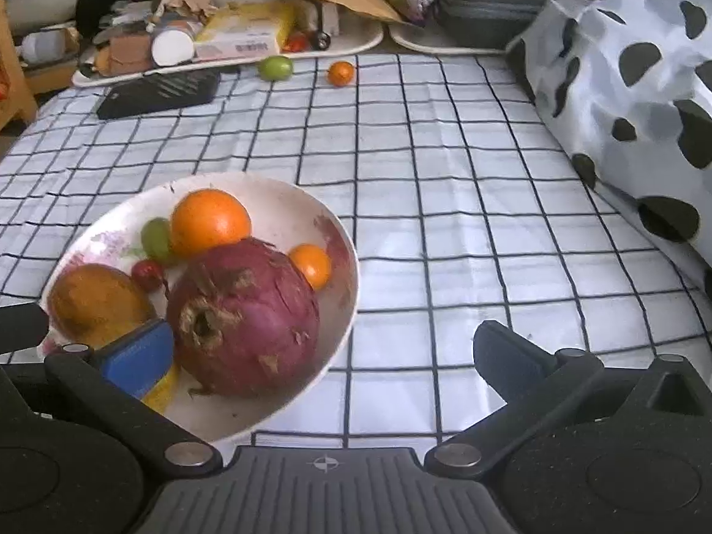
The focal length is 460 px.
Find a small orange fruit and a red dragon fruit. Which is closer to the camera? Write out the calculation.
Small orange fruit: pixel (209, 218), depth ≈ 26.6 cm
Red dragon fruit: pixel (243, 318), depth ≈ 18.6 cm
Compare the depths: 18.6 < 26.6
Answer: red dragon fruit
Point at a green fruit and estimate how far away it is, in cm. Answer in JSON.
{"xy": [155, 235], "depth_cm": 29.3}
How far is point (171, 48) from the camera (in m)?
0.517
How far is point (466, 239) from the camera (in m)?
0.298
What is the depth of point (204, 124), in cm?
44.3
